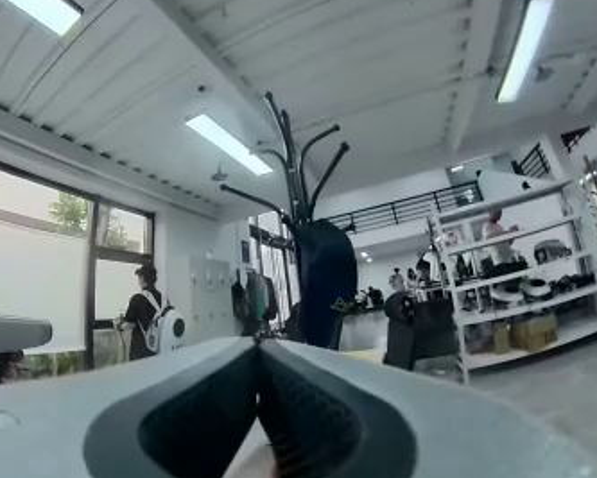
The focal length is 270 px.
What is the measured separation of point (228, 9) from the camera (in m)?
1.254

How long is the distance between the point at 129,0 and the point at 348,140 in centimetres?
254.9

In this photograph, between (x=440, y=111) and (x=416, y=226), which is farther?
(x=416, y=226)

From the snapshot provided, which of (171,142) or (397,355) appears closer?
(397,355)

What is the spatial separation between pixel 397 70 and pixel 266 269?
4551 millimetres

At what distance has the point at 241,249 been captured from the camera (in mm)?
4972

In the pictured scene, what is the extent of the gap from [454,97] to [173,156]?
308.4cm

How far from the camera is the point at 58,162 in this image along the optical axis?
199.2 centimetres

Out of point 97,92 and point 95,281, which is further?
point 95,281

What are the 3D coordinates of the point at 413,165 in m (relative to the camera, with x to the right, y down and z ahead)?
(1.578, -0.970, 3.495)

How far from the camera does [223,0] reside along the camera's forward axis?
3.886 feet

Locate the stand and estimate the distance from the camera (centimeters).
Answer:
(300, 203), 67.4 centimeters

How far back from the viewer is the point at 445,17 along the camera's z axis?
146.0 centimetres

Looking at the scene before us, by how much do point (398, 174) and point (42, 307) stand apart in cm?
452.9

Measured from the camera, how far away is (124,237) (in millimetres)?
2968

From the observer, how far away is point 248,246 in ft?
17.160

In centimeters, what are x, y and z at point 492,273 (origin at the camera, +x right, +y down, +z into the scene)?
(226.5, 43.5, 288.1)

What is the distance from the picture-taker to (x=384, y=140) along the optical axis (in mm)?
3093
